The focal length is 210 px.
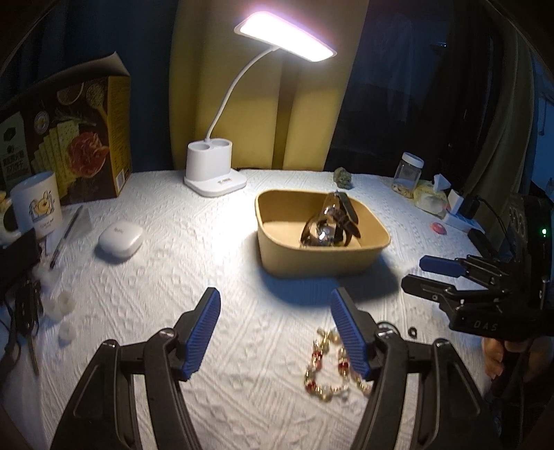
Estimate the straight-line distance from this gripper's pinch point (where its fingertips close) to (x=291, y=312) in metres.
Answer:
0.09

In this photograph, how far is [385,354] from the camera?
0.201 feet

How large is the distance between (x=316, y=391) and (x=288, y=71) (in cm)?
51.4

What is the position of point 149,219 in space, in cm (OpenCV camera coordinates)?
(-18.3, -2.5, 27.3)

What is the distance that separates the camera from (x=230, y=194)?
362mm

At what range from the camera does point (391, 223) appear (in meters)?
0.38

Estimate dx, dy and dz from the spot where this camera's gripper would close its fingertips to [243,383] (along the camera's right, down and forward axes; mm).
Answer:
(-24, 85, 11)

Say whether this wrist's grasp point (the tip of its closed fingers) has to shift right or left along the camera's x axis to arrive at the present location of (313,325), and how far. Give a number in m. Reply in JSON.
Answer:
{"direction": "right", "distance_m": 0.040}

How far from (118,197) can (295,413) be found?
1.318ft

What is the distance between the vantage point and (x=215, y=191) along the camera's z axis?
341 millimetres

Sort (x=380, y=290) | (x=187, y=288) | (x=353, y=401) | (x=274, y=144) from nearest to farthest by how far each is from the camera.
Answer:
(x=353, y=401)
(x=187, y=288)
(x=380, y=290)
(x=274, y=144)

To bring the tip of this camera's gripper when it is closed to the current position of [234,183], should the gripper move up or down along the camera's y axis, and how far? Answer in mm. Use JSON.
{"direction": "up", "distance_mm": 129}

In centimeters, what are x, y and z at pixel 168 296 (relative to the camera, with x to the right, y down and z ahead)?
(-10.7, 6.1, 19.0)

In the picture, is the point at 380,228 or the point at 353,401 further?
the point at 380,228

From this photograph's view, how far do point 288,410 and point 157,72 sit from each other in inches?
21.70

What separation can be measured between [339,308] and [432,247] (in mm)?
371

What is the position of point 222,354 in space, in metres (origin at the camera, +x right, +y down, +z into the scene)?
(-0.044, 0.102, 0.158)

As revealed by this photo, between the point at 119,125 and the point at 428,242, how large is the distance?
2.055ft

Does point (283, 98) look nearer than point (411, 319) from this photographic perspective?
No

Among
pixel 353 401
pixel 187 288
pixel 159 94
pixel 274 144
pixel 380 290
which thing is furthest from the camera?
pixel 274 144

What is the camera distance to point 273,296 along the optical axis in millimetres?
217

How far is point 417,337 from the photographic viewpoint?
19.0 centimetres

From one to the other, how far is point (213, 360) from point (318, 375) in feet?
0.30

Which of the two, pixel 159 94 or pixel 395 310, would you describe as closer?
pixel 395 310

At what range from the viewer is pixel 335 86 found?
0.35 meters

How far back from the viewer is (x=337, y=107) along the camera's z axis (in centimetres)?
38.4

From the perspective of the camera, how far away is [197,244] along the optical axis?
25.4 centimetres
